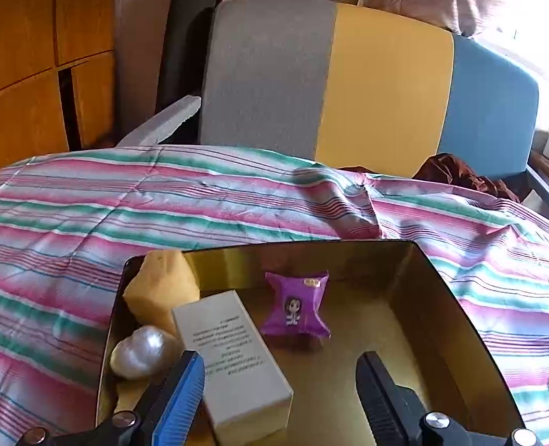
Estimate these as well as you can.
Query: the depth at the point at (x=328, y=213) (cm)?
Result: 41.7 centimetres, roughly.
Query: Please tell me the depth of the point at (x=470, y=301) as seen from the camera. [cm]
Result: 30.5 centimetres from the camera.
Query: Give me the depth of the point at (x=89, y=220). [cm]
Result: Somewhere near 37.8 centimetres.
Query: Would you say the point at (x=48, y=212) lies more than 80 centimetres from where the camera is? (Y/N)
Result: N
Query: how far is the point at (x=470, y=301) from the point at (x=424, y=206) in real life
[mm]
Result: That's roughly 175 millimetres.
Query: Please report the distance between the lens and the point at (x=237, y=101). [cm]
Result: Approximately 94.7 centimetres.
